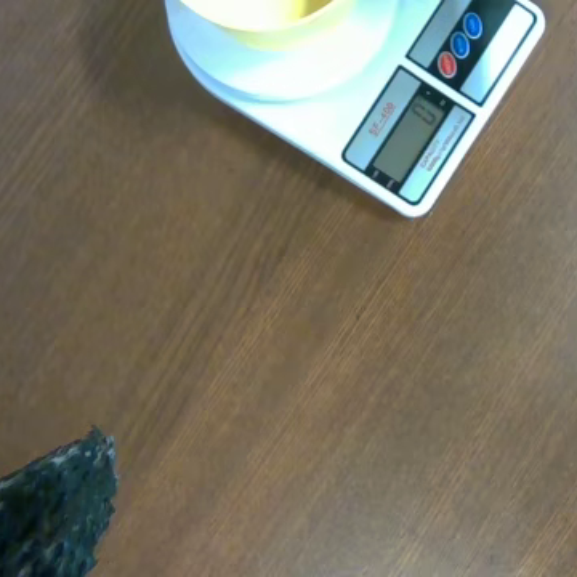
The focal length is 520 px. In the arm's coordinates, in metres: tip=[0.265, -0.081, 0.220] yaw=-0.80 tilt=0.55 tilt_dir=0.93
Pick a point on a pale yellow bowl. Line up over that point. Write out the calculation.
Pale yellow bowl: pixel (257, 26)
Where the gripper would land: (395, 374)
Offset right in the picture: about -0.076 m
Offset up in the picture: about 0.192 m
Picture right, in the arm's axes = (cos(yaw), sin(yaw)) = (cos(-0.80), sin(-0.80)) = (0.697, -0.717)
Picture up, in the arm's axes = (-sin(yaw), cos(yaw)) = (0.717, 0.697)
Move = offset right * picture right + offset up * picture up = -0.076 * (0.697, -0.717) + 0.192 * (0.717, 0.697) = (0.085, 0.188) m
Target = tip + move = (0.265, -0.081) + (0.085, 0.188) = (0.350, 0.107) m
Distance to move = sqrt(0.085^2 + 0.188^2) = 0.206 m
Lined up before moving (within 0.02 m)? 0.206 >= 0.02, so no
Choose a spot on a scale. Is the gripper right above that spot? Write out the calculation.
Scale: pixel (382, 93)
Where the gripper would land: (395, 374)
Offset right in the picture: about -0.010 m
Offset up in the picture: about 0.170 m
Picture right, in the arm's axes = (cos(yaw), sin(yaw)) = (cos(-0.80), sin(-0.80)) = (0.697, -0.717)
Picture up, in the arm's axes = (-sin(yaw), cos(yaw)) = (0.717, 0.697)
Move = offset right * picture right + offset up * picture up = -0.010 * (0.697, -0.717) + 0.170 * (0.717, 0.697) = (0.115, 0.126) m
Target = tip + move = (0.265, -0.081) + (0.115, 0.126) = (0.380, 0.045) m
Distance to move = sqrt(0.115^2 + 0.126^2) = 0.171 m
Lined up (within 0.02 m)? 0.171 >= 0.02, so no
